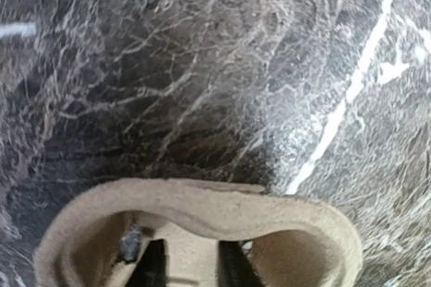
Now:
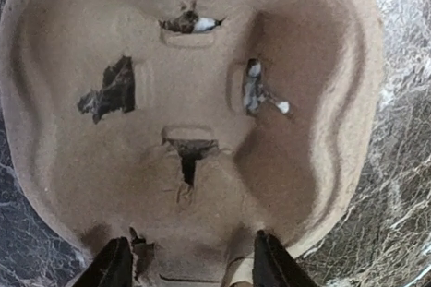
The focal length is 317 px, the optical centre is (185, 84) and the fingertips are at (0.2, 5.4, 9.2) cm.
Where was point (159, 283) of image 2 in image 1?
out of view
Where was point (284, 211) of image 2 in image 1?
out of view
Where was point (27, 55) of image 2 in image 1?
[68, 264]
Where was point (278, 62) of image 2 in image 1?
[268, 255]
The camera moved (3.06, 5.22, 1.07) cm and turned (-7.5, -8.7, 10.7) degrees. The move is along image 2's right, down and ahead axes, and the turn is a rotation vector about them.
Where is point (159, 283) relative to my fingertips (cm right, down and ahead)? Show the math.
Same point in image 1: out of view, so can't triangulate
Depth ≈ 9.0 cm
Right of the camera ≈ -0.8 cm
Down from the camera ≈ 6.6 cm
From the fingertips = (right, down, depth) - fingertips = (-0.8, 6.6, 9.0) - (0.2, 5.4, 9.2) = (-1.0, 1.2, -0.2) cm
Between the fingers? yes
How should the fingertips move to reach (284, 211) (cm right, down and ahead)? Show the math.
Same point in image 1: out of view, so can't triangulate
Depth ≈ 9.2 cm
Right of the camera ≈ 3.2 cm
Down from the camera ≈ 4.1 cm
From the fingertips = (right, down, depth) - fingertips = (3.2, 4.1, 9.2) - (0.2, 5.4, 9.2) = (3.0, -1.3, 0.0) cm
Between the fingers? maybe
